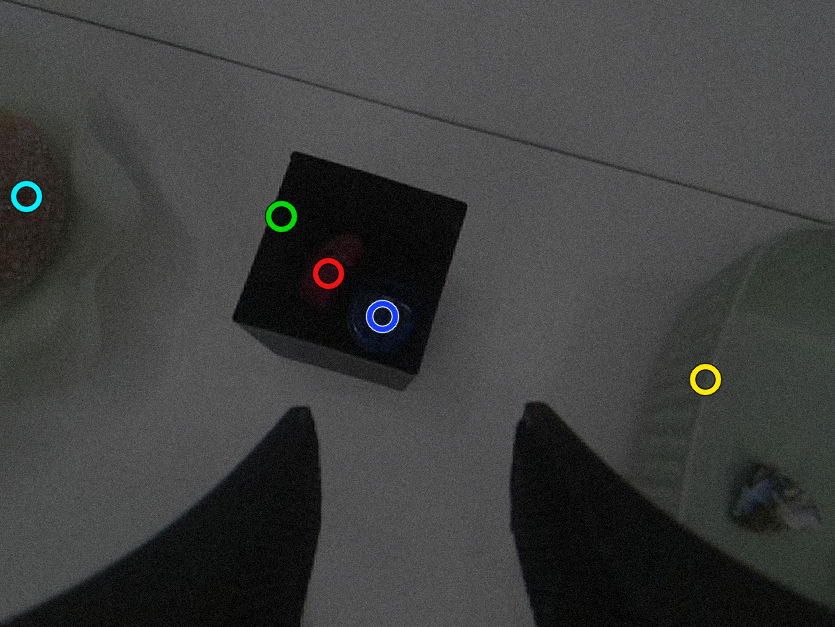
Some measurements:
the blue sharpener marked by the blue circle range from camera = 0.32 m
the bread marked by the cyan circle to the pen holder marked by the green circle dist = 0.14 m
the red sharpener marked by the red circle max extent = 0.04 m
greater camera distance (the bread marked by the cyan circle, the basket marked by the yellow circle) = the bread
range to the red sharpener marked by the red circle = 0.28 m
